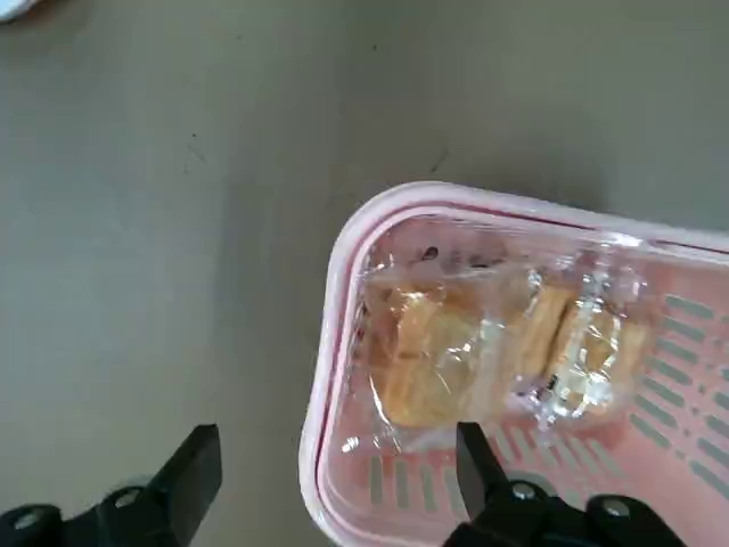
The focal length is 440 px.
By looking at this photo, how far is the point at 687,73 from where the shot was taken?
0.33 m

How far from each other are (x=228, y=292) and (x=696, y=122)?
390 mm

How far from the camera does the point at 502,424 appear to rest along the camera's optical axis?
37.4 cm

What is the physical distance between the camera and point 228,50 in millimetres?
332

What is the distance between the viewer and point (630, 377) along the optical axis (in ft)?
0.97

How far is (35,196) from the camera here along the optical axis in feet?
1.16

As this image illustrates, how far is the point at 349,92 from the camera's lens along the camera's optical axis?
336mm

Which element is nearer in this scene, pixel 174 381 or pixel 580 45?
pixel 580 45

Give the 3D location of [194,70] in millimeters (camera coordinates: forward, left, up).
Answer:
(335, 131, 157)

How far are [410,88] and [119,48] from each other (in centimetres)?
22.4

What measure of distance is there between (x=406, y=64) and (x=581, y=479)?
34.9cm

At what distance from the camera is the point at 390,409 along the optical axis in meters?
0.25

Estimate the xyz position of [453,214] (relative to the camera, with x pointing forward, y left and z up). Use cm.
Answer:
(20.5, -4.1, 2.8)

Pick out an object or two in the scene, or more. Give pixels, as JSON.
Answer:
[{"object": "clear bread packs", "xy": [490, 348]}]

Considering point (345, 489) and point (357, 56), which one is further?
point (357, 56)

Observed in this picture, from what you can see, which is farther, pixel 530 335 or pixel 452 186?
pixel 530 335

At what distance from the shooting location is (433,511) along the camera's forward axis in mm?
285

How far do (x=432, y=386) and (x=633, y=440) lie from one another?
0.22 m
